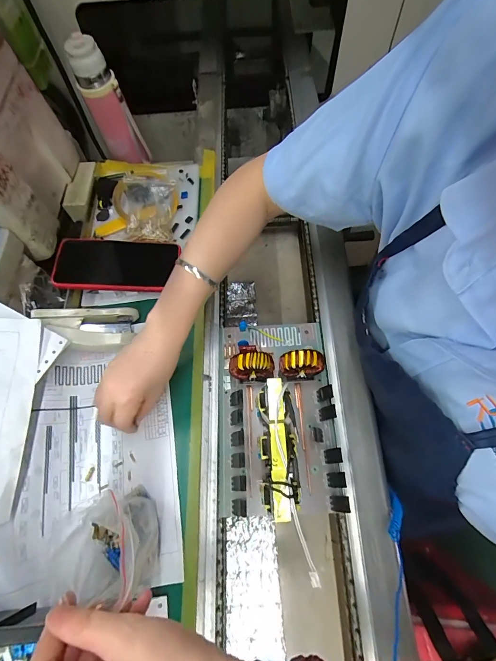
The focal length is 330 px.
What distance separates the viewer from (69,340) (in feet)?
1.249

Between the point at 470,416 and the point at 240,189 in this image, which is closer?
the point at 470,416

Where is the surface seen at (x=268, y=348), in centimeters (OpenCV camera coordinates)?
(2.6, 2.3, 42.9)

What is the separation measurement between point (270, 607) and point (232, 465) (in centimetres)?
18.7

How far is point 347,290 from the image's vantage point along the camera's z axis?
1.467 feet

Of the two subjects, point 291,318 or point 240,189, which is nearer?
point 240,189

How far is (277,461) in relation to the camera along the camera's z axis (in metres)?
0.324

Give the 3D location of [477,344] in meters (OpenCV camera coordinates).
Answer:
(0.138, 0.009, 0.198)

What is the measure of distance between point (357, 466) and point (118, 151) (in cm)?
66.3

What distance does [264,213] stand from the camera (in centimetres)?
37.5

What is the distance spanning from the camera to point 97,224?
0.502m

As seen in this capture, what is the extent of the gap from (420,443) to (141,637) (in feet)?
0.755

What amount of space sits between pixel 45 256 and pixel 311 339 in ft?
1.492

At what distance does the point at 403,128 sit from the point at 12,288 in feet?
1.665

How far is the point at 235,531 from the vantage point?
0.422 meters

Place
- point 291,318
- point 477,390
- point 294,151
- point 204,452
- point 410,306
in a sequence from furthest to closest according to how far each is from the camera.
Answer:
1. point 291,318
2. point 204,452
3. point 294,151
4. point 410,306
5. point 477,390

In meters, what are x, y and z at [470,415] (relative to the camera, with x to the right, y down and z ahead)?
(0.154, 0.059, 0.228)

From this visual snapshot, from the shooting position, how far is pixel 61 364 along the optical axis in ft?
1.307

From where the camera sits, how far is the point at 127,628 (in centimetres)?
17.9

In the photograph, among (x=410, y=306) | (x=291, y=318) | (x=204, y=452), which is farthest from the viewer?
(x=291, y=318)

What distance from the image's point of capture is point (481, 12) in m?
0.201

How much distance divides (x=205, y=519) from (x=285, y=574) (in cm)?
15.5

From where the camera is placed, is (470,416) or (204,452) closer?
(470,416)
